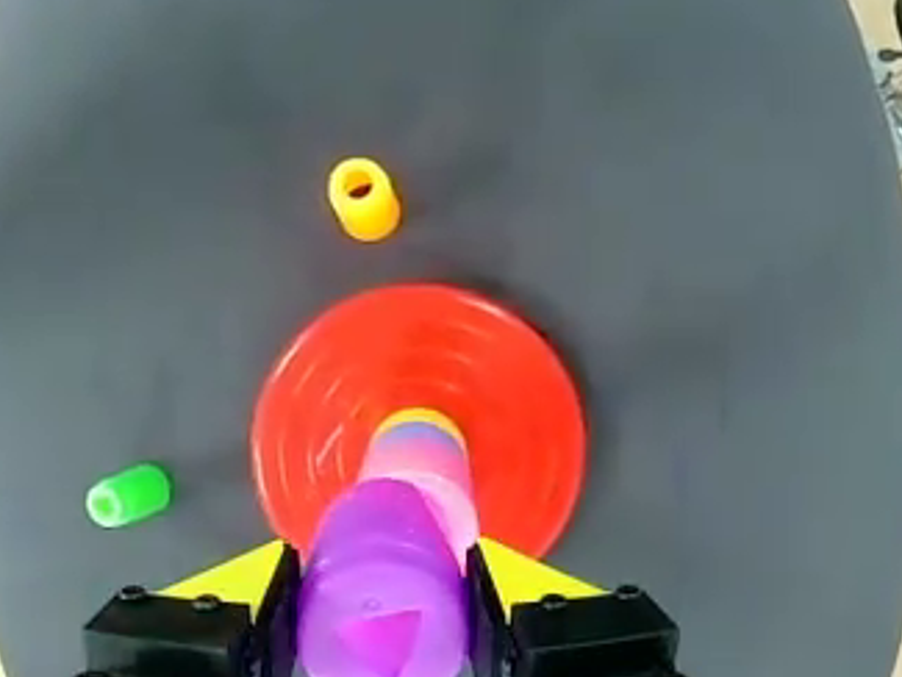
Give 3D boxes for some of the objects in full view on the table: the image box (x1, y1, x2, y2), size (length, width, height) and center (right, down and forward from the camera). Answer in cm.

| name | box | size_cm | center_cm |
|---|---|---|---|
| green cup | [86, 463, 172, 527] | [2.4, 2.4, 5.4] | [-16.6, 8.3, 27.2] |

